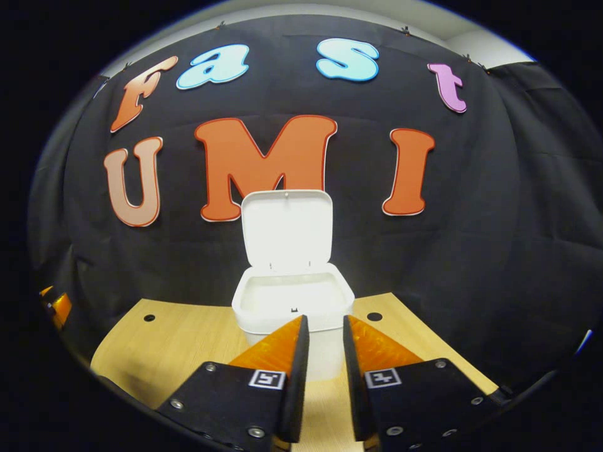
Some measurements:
[request] I'm about to grab the lid near 285,214. How wide is it? Reply in plain English.
[reply] The width of the lid near 285,214 is 7.4 inches.
[request] From where this photo was taken, how far away is the white desktop bin near 293,286? Reply in plain English.
[reply] The image puts the white desktop bin near 293,286 at a depth of 17.2 inches.
[request] Measure how far the lid near 285,214 and the white desktop bin near 293,286 are from each other. Reply in plain English.
[reply] A straight line from the lid near 285,214 to the white desktop bin near 293,286 would be 7.2 inches long.
[request] What distance is the lid near 285,214 from the camera at? Reply in plain English.
[reply] Seen from the camera, the lid near 285,214 lies at a depth of 15.8 inches.
